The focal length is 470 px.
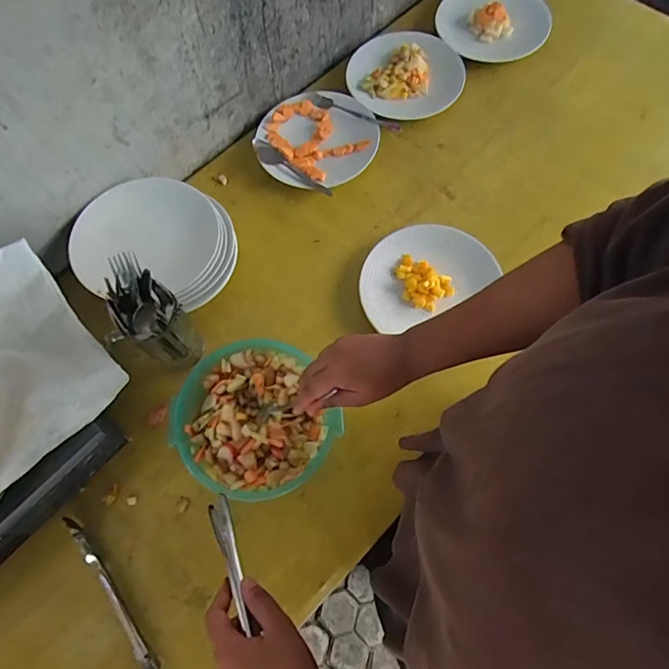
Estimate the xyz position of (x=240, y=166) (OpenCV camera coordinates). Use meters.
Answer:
(-0.156, -0.279, 0.771)

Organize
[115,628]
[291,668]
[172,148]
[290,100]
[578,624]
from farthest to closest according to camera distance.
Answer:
[290,100]
[172,148]
[115,628]
[291,668]
[578,624]

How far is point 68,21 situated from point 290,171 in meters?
0.338

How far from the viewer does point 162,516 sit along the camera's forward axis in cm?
58.7

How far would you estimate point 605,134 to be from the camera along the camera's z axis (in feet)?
2.604

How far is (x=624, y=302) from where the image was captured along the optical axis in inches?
9.81

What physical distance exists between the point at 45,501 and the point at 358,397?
39.0 centimetres

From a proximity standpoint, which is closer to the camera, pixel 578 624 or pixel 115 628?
pixel 578 624

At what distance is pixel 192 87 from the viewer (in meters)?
0.672

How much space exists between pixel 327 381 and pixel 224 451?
0.179 meters

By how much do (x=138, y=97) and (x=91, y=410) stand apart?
413 mm

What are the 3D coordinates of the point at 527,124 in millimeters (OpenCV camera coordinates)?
(330, -359, 795)

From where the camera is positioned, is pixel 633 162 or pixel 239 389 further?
pixel 633 162

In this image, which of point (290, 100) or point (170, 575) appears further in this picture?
point (290, 100)

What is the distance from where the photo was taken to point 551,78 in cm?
81.3

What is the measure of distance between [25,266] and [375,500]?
0.529 metres

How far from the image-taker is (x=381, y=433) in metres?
0.624

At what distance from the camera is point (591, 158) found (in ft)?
2.606

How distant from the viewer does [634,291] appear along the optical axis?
257 millimetres

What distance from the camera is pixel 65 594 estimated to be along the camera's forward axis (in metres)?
0.572

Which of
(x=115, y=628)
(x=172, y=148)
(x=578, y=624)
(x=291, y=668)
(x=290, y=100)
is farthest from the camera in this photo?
(x=290, y=100)

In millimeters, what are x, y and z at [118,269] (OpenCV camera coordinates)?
(-251, -76, 540)

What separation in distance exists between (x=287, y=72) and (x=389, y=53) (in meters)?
0.190
